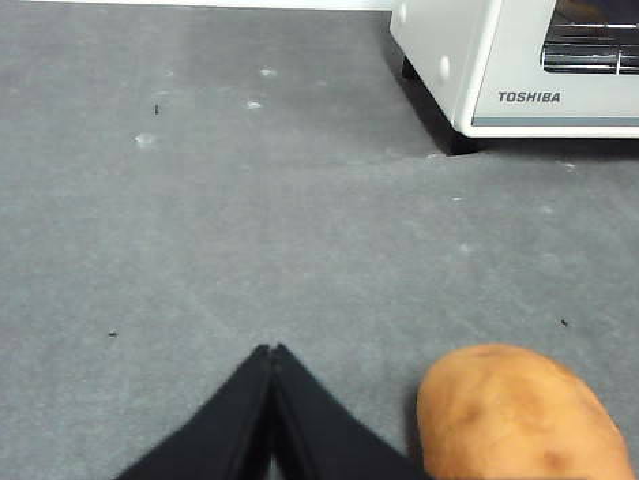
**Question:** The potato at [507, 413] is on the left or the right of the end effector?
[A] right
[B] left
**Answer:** A

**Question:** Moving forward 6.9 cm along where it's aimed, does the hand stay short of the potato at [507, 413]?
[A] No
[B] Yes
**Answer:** A

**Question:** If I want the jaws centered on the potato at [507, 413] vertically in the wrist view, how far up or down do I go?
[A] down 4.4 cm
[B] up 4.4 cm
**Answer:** A

